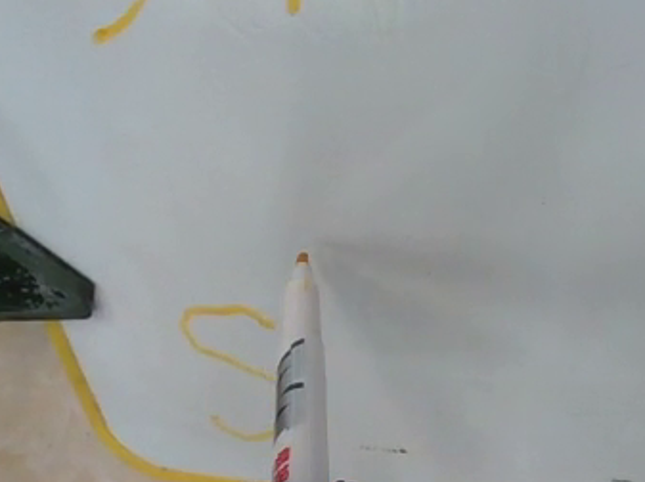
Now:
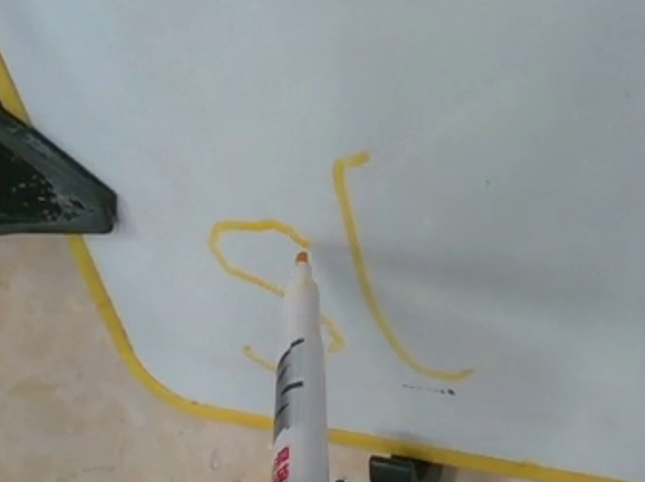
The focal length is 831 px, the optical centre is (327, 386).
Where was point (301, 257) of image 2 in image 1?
[266, 337]
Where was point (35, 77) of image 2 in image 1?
[21, 184]
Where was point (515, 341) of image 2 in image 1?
[458, 404]
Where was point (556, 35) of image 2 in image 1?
[480, 155]
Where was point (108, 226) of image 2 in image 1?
[86, 313]
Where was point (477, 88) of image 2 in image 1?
[417, 196]
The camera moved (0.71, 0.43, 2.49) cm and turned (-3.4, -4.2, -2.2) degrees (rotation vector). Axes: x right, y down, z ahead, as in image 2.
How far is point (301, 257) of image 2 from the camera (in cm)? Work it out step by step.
Match in image 1: (266, 337)
Lens distortion: small
With the camera's turn undone = (266, 337) rotated by (3.4, 4.2, 2.2) degrees = (330, 286)
Parallax in x = 330 - 301 = 29 px
Pixels from centre = 330 - 327 = 3 px
Depth = (focal length * move right - pixels from centre * move ahead) / parallax = (831 * 0.71 - 3 * 2.49) / 29 = (590.01 - 7.47) / 29 = 582.54 / 29 = 20.1 cm
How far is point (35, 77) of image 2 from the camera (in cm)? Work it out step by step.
Match in image 1: (21, 184)
Lens distortion: small
With the camera's turn undone = (21, 184) rotated by (3.4, 4.2, 2.2) degrees = (93, 126)
Parallax in x = 93 - 35 = 58 px
Pixels from centre = 93 - 327 = -234 px
Depth = (focal length * move right - pixels from centre * move ahead) / parallax = (831 * 0.71 - (-234) * 2.49) / 58 = (590.01 - (-582.66)) / 58 = 1172.67 / 58 = 20.2 cm
